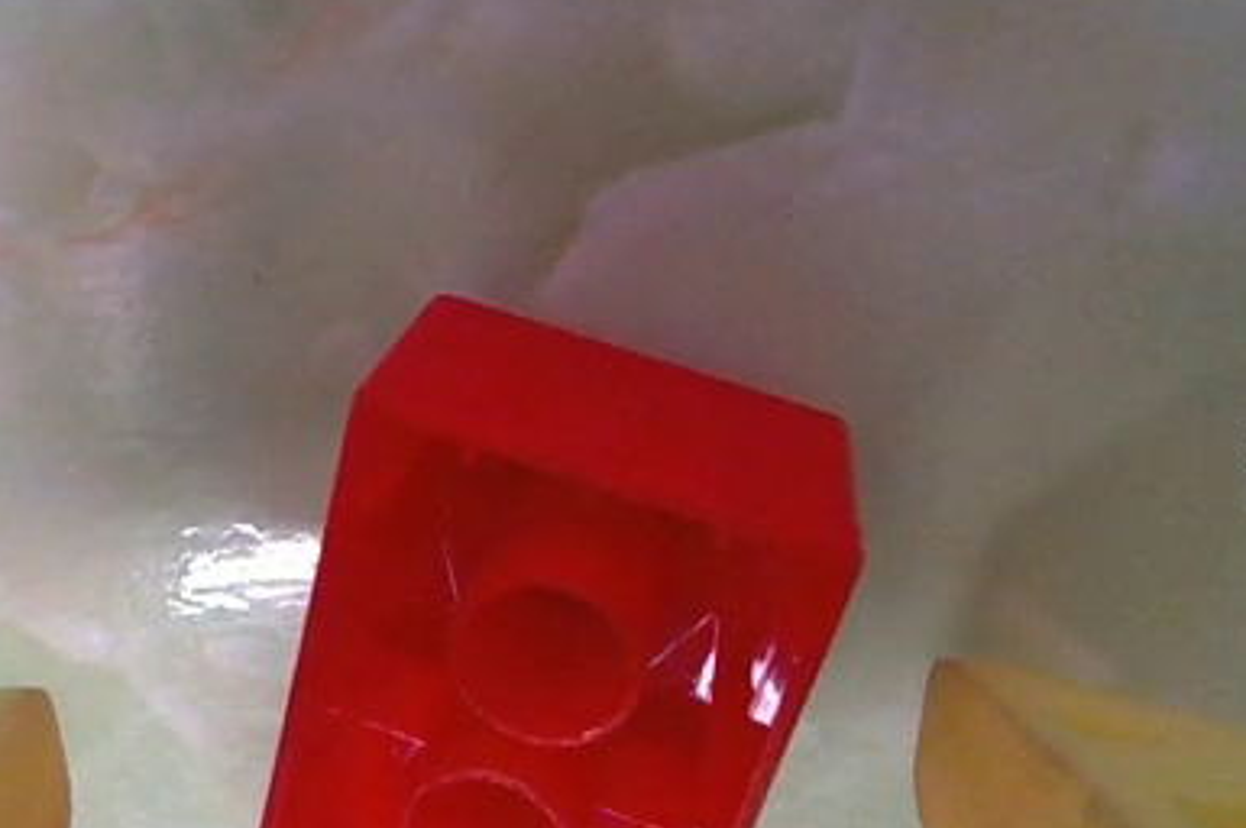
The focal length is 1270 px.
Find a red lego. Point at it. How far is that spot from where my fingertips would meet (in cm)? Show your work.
Where the fingertips would meet: pixel (489, 734), depth ≈ 9.3 cm
Red lego: pixel (590, 564), depth ≈ 7.9 cm
Ahead = object depth - fingertip depth = 7.9 - 9.3 = -1.4 cm
Right of the fingertips ≈ 0.6 cm
Down from the fingertips ≈ -1.6 cm
Total distance = √(ahead² + right² + down²) = √((-1.4)² + 0.6² + (-1.6)²) = 2.2 cm
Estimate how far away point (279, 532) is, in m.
0.110
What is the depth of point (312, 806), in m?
0.092
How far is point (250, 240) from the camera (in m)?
0.102
